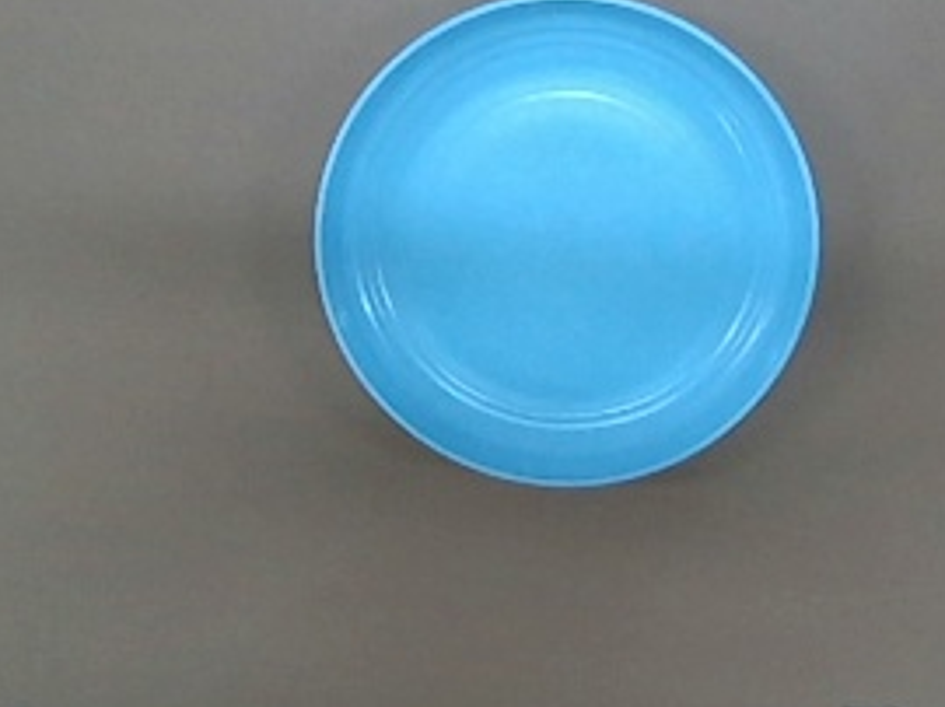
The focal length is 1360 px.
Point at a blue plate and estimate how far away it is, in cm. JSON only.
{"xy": [568, 222], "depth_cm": 55.0}
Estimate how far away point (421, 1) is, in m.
0.539
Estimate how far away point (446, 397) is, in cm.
55.5
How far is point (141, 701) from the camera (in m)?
0.600
